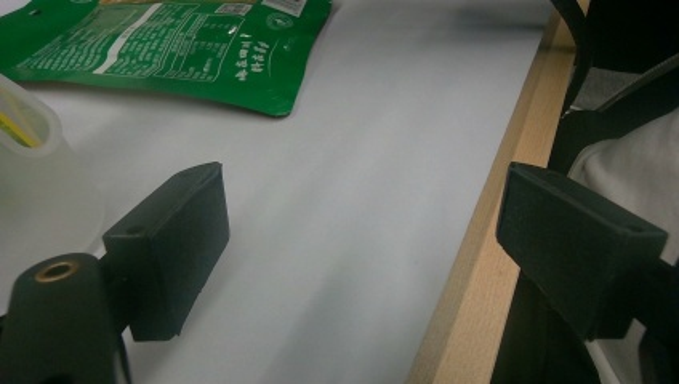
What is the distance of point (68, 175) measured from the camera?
0.12 m

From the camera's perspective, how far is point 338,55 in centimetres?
23.8

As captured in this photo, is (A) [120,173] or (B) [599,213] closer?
(B) [599,213]

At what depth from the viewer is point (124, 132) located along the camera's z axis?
189mm

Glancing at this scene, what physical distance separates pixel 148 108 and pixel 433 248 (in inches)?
6.95

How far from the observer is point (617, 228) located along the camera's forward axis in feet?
0.22

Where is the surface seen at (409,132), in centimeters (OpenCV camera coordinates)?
(3.9, -3.4, 19.3)

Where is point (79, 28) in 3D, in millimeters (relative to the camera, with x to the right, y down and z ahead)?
(-184, -117, 244)

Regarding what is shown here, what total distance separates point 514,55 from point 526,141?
0.07 m

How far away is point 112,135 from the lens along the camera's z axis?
187 millimetres

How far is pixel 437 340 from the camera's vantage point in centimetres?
12.7

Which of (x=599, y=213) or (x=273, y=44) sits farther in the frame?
(x=273, y=44)

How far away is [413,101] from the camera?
0.687 feet

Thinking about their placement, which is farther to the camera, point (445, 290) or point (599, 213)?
point (445, 290)

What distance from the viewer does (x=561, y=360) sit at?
173 millimetres

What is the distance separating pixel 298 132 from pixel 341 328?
108 mm

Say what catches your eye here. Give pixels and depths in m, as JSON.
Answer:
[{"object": "green pouch", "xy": [183, 39], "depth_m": 0.223}]

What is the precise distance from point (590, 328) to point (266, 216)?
0.399 ft
